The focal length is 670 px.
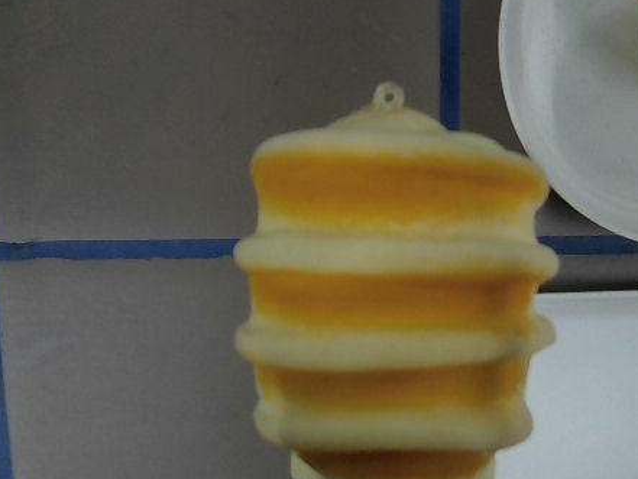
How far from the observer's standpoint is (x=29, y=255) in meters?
0.35

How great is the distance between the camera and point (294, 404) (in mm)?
123

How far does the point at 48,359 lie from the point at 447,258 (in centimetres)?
29.2

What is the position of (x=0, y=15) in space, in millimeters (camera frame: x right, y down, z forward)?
(-153, -108, 335)

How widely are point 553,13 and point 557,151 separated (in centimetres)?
6.7

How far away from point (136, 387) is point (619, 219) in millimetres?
263

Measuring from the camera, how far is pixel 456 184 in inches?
4.78

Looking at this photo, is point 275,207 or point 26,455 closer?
point 275,207

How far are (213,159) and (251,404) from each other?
5.13 inches

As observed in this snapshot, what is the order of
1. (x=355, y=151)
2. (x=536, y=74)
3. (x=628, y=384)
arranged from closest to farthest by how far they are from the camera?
(x=355, y=151) < (x=536, y=74) < (x=628, y=384)

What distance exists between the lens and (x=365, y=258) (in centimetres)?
11.7

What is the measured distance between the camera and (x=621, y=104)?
0.34 metres

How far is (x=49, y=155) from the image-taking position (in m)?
0.34

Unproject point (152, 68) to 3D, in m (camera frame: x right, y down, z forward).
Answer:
(-0.082, -0.084, 0.339)

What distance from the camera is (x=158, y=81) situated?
340mm

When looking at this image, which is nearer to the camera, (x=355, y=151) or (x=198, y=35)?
(x=355, y=151)

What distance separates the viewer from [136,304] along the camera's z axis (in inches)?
13.81

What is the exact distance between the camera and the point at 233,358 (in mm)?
355

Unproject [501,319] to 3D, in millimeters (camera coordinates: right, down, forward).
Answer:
(34, 15, 123)

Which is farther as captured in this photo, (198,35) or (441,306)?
(198,35)

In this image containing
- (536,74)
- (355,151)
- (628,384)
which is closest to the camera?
(355,151)

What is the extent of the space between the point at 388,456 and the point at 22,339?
283 mm

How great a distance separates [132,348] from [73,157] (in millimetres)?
102
